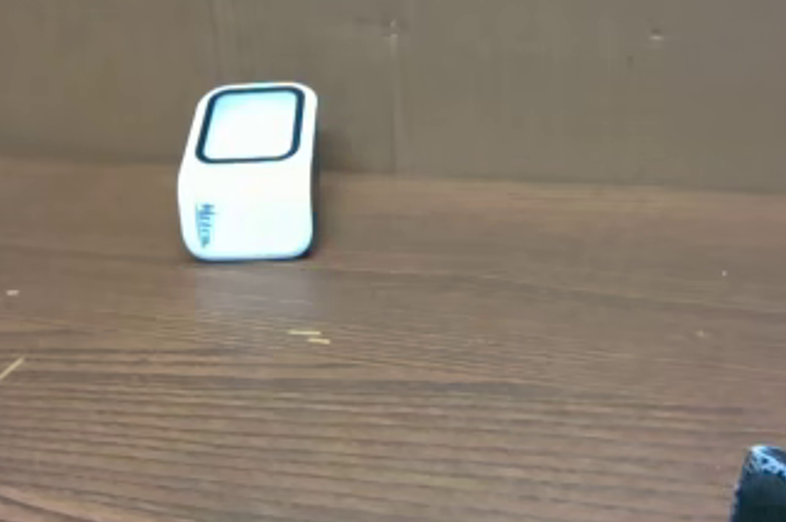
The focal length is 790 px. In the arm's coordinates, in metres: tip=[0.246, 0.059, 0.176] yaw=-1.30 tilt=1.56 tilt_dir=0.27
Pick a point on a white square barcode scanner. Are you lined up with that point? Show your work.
White square barcode scanner: at (245, 176)
Spot straight below the gripper: below the picture
Error right in the picture ≈ -0.076 m
Error up in the picture ≈ 0.411 m
Picture right, in the arm's axes = (cos(yaw), sin(yaw)) = (cos(-1.30), sin(-1.30)) = (0.267, -0.964)
Picture up, in the arm's axes = (-sin(yaw), cos(yaw)) = (0.964, 0.267)
Move = error right × picture right + error up × picture up = -0.076 × (0.267, -0.964) + 0.411 × (0.964, 0.267) = (0.376, 0.183) m
Goal = tip + move = (0.246, 0.059) + (0.376, 0.183) = (0.622, 0.242) m
Length of the move = √(0.376² + 0.183²) = 0.418 m
Lined up (within 0.02 m)? 0.418 ≥ 0.02, so no
